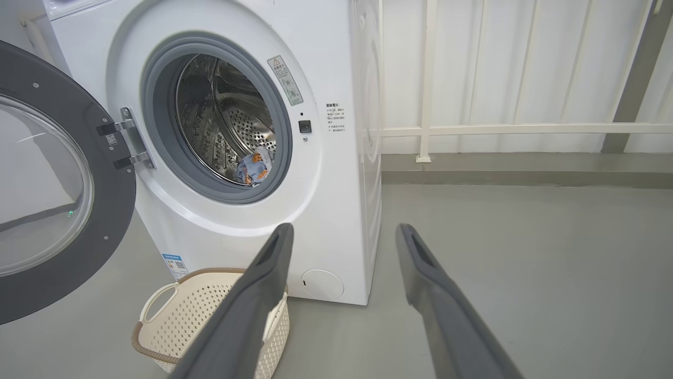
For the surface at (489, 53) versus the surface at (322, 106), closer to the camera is the surface at (322, 106).
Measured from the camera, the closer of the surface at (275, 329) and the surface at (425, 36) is the surface at (275, 329).
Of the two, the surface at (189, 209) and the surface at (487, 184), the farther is the surface at (487, 184).
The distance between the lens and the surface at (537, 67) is 1015 millimeters.
